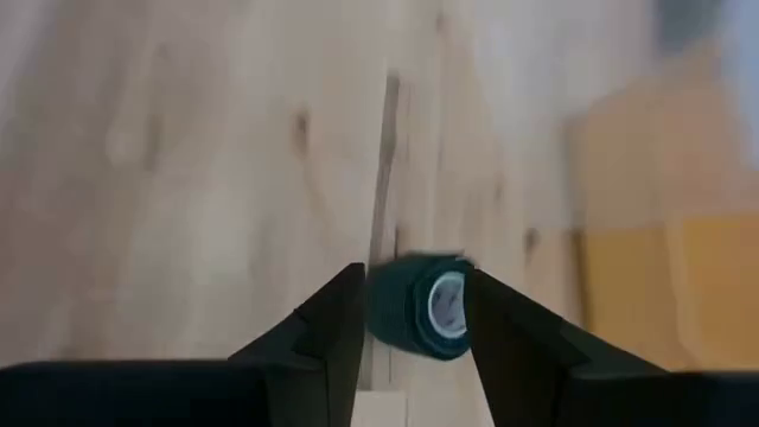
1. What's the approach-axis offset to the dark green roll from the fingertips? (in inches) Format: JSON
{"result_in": 2.4}
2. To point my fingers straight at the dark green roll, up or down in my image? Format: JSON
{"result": "down"}
